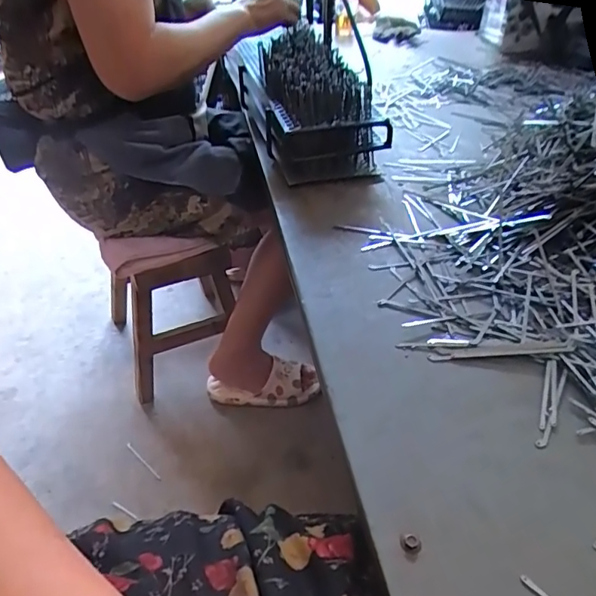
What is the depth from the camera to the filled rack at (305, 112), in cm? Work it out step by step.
Edges: (301, 19), (300, 184)
True size parallel to the image plane ~ 26.5 cm
Size in pixels = sqrt((301 - 300)**2 + (184 - 19)**2) = 165 px
Focal length ~ 510 px
Distance = focal length * true size / size in pixels = 510 * 26.5 / 165 = 81.9 cm
